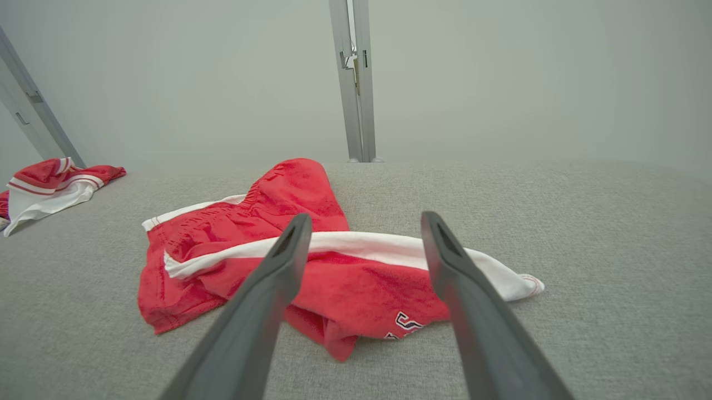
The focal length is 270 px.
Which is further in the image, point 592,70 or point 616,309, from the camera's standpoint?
point 592,70

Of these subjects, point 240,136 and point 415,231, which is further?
point 240,136

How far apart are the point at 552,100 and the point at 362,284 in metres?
0.662

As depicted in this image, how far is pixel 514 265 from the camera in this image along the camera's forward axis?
227mm

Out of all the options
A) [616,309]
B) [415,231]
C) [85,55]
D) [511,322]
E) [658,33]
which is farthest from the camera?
[85,55]

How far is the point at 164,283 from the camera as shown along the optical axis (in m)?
0.215

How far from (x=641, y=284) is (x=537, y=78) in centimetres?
52.3

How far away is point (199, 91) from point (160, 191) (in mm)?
437

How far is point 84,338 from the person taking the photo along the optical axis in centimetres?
20.7

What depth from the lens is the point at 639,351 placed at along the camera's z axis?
164 millimetres

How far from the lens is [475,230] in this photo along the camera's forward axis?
0.268 meters

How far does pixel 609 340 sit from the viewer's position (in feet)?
0.563

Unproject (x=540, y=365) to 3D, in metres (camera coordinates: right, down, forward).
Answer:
(0.037, 0.033, 0.054)

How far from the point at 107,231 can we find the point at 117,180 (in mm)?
213

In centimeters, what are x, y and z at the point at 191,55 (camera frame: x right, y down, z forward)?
(-41.1, -35.9, 67.1)

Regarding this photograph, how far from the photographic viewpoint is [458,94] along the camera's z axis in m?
0.622

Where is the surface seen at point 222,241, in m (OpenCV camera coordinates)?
(-0.108, 0.035, 0.222)

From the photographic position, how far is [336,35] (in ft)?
1.972

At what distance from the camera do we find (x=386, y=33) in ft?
1.908

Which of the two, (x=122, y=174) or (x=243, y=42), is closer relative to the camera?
(x=122, y=174)

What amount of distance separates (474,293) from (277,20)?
70.7 cm

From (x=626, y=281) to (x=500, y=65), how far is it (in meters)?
0.518

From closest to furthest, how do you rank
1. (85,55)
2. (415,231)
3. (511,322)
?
(511,322), (415,231), (85,55)
